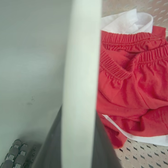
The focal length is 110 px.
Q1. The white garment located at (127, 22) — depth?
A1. Approx. 159 mm

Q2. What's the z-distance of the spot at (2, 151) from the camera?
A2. Approx. 176 mm

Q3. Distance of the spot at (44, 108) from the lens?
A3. Approx. 188 mm

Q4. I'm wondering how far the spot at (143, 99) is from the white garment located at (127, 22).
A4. Approx. 108 mm

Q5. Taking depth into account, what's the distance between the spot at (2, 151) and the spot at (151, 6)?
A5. Approx. 312 mm

